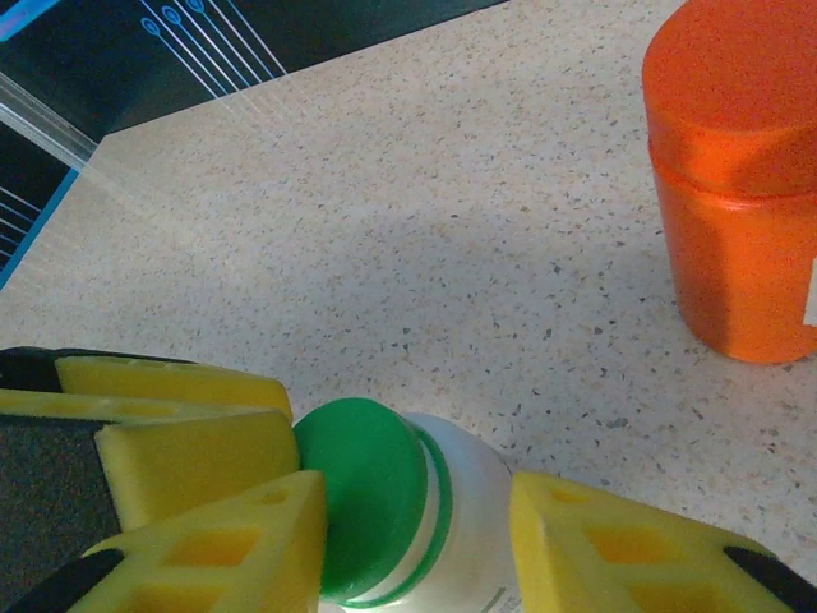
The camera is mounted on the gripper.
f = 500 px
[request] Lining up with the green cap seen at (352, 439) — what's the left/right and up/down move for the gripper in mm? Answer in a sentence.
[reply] Move 13 mm left and 3 mm up.
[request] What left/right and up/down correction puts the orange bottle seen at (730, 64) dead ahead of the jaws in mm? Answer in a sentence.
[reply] Move the gripper 62 mm right and 73 mm up.
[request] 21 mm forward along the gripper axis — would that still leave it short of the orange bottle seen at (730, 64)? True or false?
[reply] true
